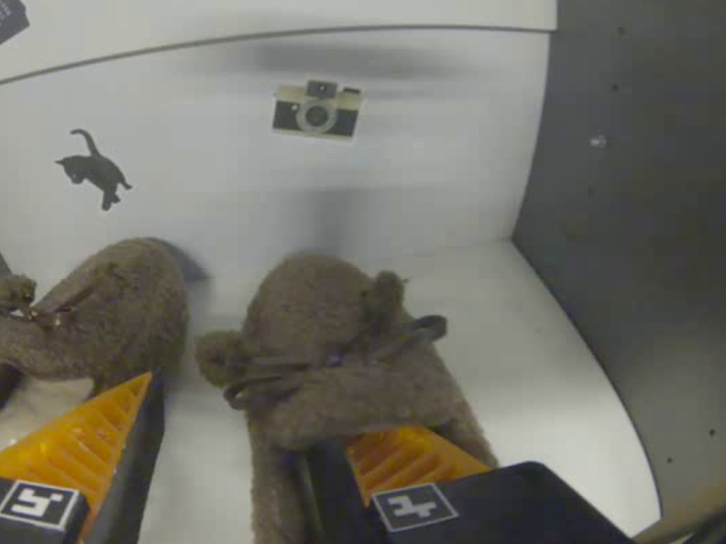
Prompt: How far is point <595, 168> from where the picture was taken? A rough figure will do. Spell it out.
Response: Two hundred seventeen millimetres.

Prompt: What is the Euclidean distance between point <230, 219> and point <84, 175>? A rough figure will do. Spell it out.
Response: Eighty-eight millimetres.

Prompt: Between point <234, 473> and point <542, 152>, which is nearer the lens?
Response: Point <234, 473>.

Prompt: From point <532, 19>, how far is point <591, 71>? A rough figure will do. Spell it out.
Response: Forty-five millimetres.

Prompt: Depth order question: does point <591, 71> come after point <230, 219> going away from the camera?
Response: Nope.

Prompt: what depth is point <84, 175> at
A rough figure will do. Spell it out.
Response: One hundred ninety-eight millimetres.

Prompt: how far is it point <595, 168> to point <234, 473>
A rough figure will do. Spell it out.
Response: Two hundred forty-eight millimetres.

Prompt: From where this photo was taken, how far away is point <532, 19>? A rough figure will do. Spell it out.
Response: One hundred ninety-five millimetres.

